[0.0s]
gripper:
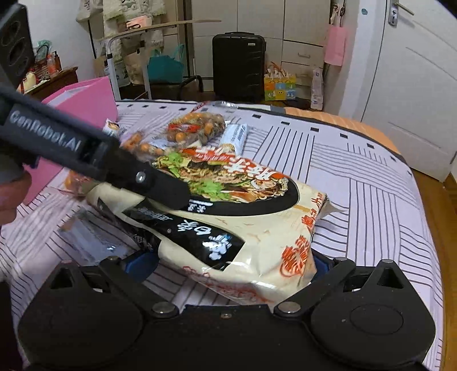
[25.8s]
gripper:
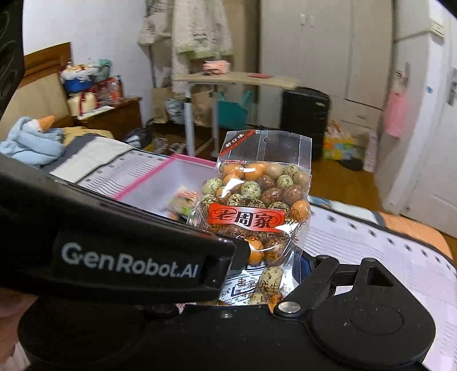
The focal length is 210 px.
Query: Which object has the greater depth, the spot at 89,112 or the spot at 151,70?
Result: The spot at 151,70.
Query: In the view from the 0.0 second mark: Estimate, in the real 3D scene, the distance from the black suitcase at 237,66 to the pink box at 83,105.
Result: 1276 mm.
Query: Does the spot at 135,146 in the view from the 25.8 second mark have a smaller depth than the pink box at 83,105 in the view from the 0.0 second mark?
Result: No.
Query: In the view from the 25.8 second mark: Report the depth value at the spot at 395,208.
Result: 1055 mm.
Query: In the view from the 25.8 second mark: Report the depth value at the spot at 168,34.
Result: 1298 mm.
